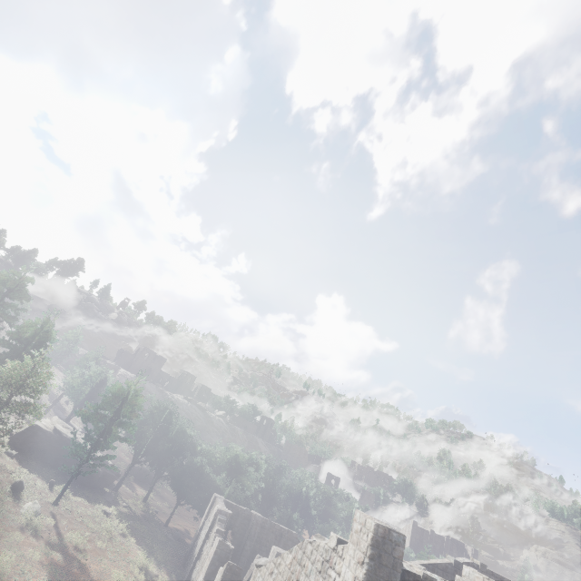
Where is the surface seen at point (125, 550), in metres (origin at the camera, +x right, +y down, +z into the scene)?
(-14.41, 22.75, 25.41)

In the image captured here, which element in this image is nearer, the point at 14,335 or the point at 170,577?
the point at 170,577

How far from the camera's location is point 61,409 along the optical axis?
5478 centimetres

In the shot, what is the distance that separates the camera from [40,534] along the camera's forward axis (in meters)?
20.8

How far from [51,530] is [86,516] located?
4854mm

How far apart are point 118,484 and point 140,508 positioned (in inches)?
170

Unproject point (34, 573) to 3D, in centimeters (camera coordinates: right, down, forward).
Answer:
(-1574, 1742, 1789)

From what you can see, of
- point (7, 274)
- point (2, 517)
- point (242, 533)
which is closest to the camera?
point (2, 517)

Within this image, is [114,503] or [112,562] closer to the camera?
[112,562]

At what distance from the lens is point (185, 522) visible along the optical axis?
44000 mm

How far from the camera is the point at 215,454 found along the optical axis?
44.6 metres

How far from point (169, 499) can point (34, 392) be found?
1616 inches

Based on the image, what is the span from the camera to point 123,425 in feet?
92.6

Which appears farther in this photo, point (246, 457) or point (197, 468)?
point (246, 457)

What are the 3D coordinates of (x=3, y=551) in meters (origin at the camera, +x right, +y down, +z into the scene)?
(-17.49, 15.89, 17.69)

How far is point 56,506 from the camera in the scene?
2473cm

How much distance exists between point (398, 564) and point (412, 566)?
150 cm

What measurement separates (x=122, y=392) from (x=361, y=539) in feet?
87.1

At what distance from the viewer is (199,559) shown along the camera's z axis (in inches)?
1059

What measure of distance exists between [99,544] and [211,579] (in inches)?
388

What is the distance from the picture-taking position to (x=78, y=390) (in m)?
46.6

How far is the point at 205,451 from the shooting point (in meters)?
44.6

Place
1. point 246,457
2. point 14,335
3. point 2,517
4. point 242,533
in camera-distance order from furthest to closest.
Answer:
point 246,457 > point 242,533 > point 14,335 > point 2,517
